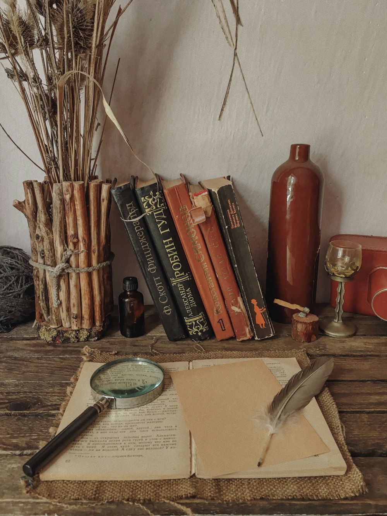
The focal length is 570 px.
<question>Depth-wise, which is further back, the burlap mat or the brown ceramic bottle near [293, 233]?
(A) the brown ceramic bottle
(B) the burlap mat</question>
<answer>A</answer>
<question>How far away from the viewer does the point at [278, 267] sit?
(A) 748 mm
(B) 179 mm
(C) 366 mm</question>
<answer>A</answer>
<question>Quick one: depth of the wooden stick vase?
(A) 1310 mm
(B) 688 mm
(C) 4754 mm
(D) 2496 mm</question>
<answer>B</answer>
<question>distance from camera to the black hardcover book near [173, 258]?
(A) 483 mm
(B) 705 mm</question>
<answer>B</answer>
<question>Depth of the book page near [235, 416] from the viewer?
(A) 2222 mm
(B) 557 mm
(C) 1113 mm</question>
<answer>B</answer>
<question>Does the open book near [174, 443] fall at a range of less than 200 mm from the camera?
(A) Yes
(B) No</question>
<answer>B</answer>
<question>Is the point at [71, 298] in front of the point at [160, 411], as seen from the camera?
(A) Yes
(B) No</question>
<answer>B</answer>
